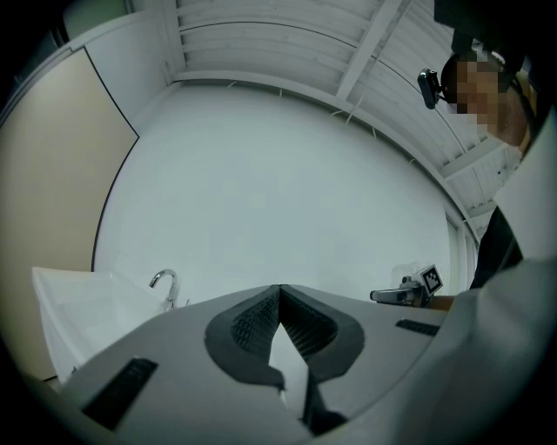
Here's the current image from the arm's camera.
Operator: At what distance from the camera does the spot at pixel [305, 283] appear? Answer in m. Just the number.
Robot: 0.644
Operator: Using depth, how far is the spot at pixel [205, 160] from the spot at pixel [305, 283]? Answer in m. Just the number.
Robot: 0.979
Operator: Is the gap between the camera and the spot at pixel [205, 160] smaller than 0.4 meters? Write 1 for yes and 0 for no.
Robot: 0
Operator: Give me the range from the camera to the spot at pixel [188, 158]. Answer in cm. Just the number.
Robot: 75.3
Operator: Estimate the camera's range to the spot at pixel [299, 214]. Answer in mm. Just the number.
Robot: 765
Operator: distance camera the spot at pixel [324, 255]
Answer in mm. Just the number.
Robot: 712
